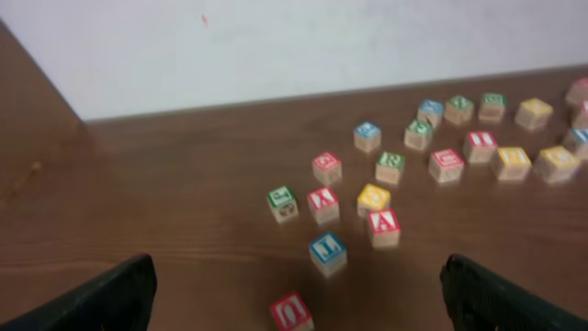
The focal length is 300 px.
Input: Could you tell me how far to the left or right the yellow block at (374, 197) is from the fingers?
Output: Maybe 94 mm right.
Input: Estimate how far from the lens the yellow block at (374, 197) is.
Output: The camera is 358 mm from the yellow block at (374, 197).
